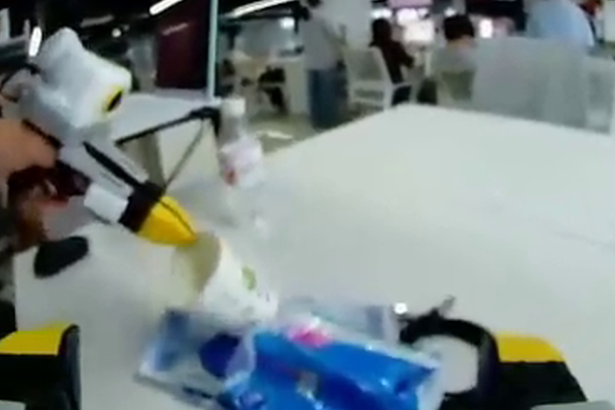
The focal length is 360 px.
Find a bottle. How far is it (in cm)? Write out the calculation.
Location: (241, 145)
Edges: (240, 97), (243, 225)
Apparent size = √((243 - 240)² + (225 - 97)²) = 128 px
True size ≈ 18.0 cm
Distance from the camera = focal length · true size / apparent size = 360 · 18.0 / 128 = 50.6 cm
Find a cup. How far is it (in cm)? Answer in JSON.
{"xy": [217, 286], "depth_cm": 24.0}
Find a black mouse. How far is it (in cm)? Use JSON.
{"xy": [57, 254], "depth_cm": 44.5}
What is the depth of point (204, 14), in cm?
64.9
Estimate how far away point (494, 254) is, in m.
0.35
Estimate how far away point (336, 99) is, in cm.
359.0
